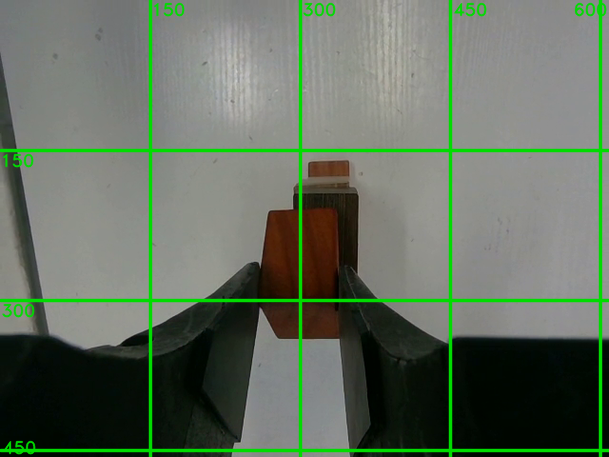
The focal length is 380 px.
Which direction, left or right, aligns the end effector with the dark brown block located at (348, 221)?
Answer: right
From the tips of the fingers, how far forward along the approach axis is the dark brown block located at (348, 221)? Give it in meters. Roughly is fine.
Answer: 0.03 metres
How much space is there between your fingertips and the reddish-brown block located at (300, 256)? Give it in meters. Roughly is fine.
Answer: 0.01 metres
